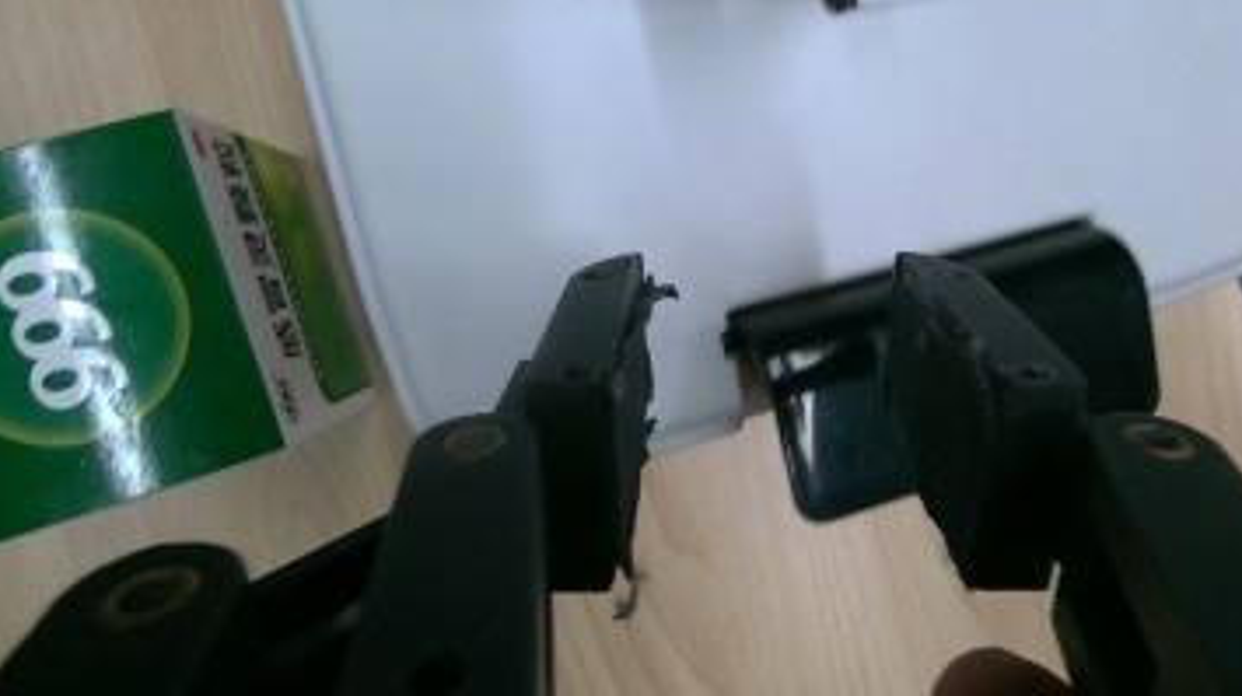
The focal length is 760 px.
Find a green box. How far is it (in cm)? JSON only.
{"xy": [166, 358], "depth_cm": 17.5}
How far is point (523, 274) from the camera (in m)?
0.12
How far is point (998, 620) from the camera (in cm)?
28.6
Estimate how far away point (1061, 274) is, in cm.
11.1
